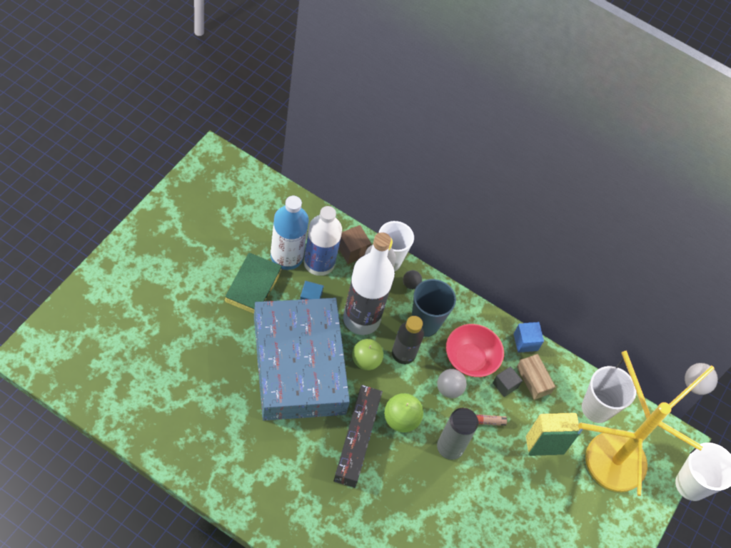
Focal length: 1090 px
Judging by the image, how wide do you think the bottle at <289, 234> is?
0.2 feet
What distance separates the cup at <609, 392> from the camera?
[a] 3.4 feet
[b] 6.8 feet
b
